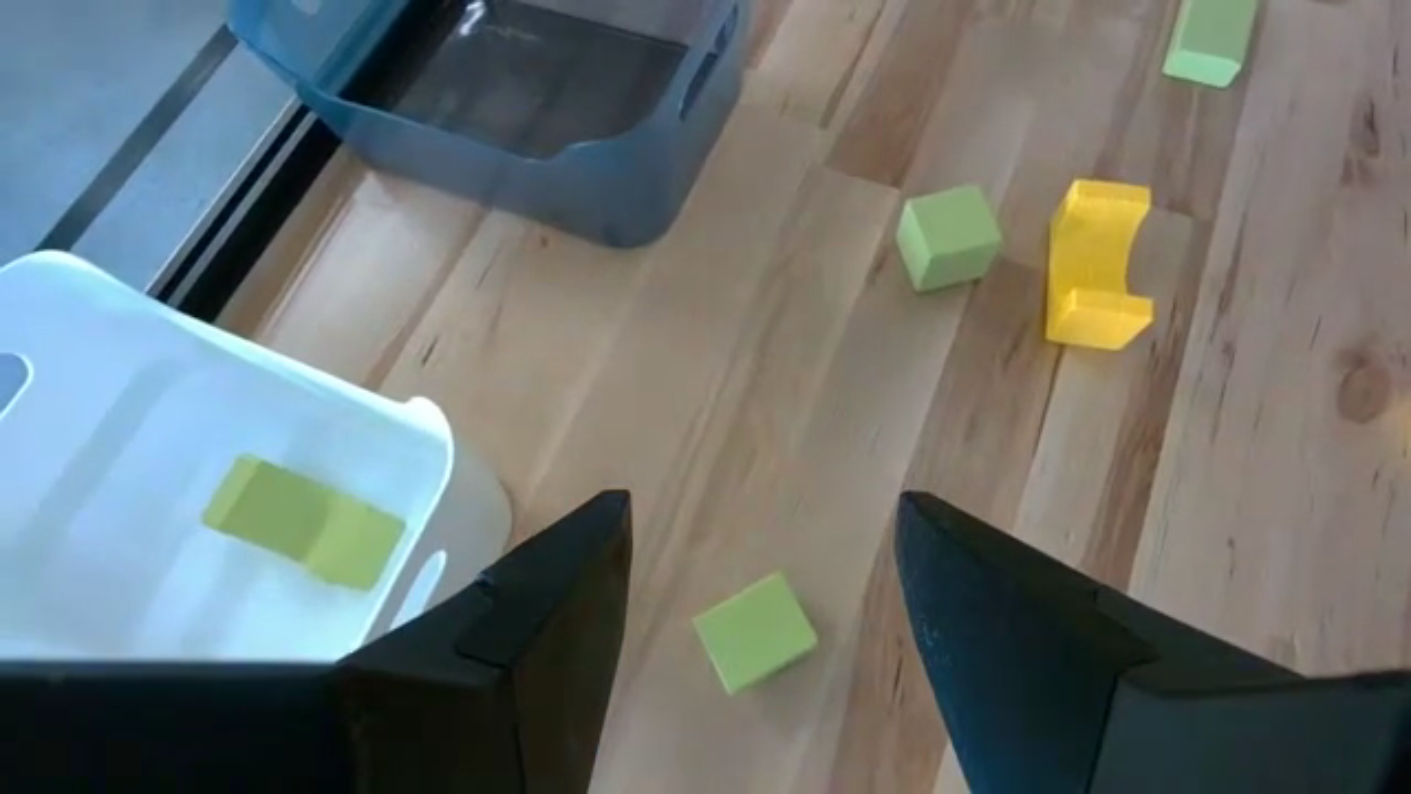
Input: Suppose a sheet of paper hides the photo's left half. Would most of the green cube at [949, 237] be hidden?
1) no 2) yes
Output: 1)
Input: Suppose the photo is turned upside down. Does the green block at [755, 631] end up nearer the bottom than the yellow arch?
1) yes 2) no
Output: 2)
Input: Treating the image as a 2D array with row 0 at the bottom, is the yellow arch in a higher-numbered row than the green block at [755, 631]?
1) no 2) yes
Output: 2)
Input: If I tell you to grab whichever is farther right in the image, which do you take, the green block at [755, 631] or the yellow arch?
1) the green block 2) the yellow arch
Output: 2)
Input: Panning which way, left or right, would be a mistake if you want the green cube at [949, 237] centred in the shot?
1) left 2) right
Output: 1)
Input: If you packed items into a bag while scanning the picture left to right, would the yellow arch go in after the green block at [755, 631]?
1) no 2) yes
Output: 2)
